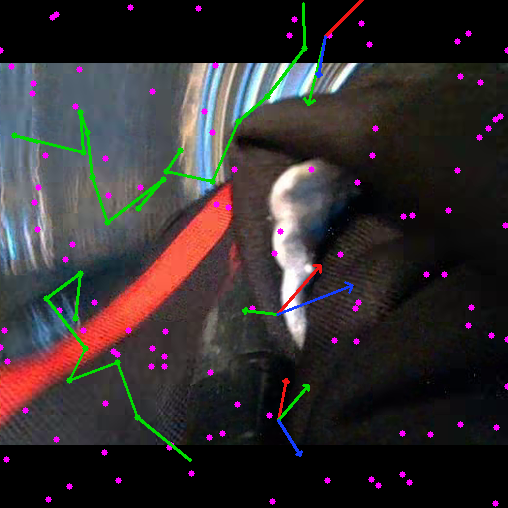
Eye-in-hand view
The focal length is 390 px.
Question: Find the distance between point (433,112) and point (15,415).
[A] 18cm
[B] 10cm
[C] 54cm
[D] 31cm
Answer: B

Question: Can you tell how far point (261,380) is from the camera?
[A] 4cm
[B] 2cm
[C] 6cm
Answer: C

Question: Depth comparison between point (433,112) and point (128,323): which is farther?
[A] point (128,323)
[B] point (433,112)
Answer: A

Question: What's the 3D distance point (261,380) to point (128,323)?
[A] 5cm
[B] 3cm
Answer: A

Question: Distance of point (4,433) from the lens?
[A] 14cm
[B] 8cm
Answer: B

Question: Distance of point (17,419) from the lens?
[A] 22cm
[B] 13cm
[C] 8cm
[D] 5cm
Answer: C

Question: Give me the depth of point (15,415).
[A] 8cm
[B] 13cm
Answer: A

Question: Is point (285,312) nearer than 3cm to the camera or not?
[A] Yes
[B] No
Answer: B

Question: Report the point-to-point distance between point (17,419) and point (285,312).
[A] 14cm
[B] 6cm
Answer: B

